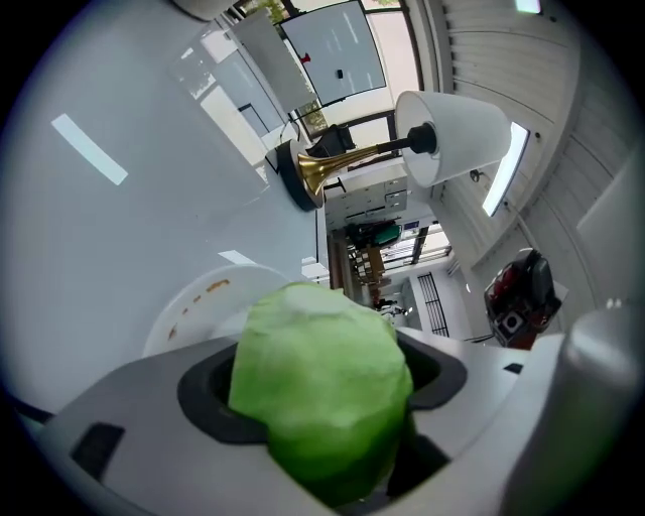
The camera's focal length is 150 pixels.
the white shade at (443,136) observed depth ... 0.13m
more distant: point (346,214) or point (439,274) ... point (439,274)
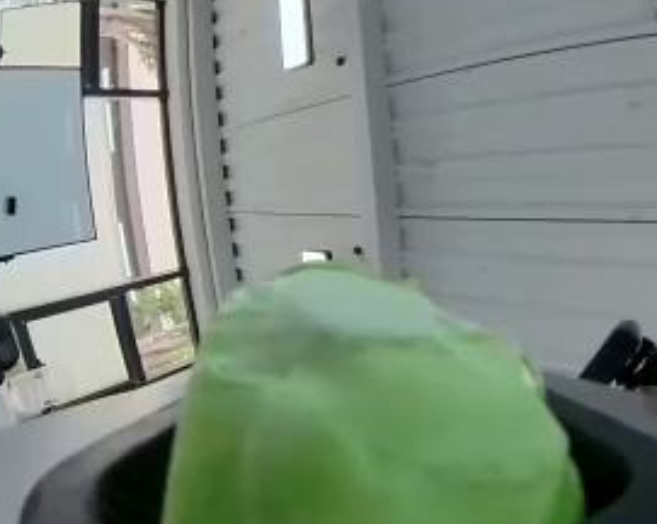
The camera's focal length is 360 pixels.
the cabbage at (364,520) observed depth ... 0.06m
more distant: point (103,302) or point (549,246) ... point (103,302)
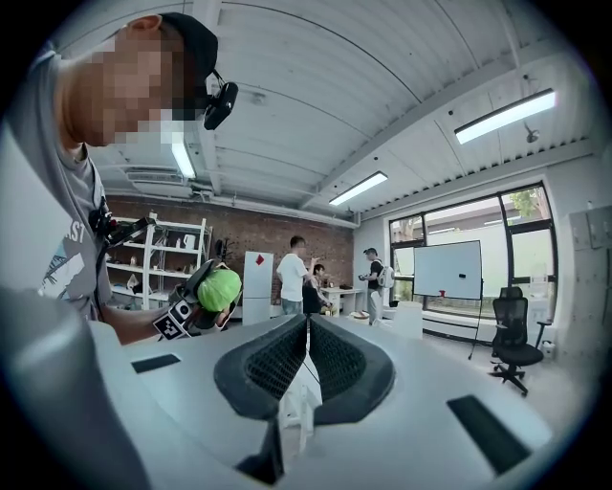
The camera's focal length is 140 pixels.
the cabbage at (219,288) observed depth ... 0.24m
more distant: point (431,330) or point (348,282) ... point (348,282)
